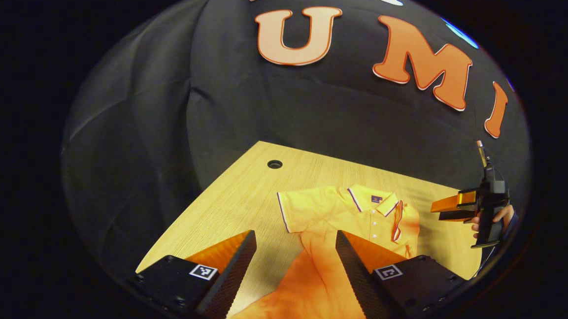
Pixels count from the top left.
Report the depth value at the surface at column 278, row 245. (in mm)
307 mm from the camera.
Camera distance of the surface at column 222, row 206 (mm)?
Depth: 399 mm.
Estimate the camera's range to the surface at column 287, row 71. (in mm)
That's 481 mm.
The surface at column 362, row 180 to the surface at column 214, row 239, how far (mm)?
Approximately 496 mm.
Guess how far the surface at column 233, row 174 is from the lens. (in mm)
It's about 515 mm away.
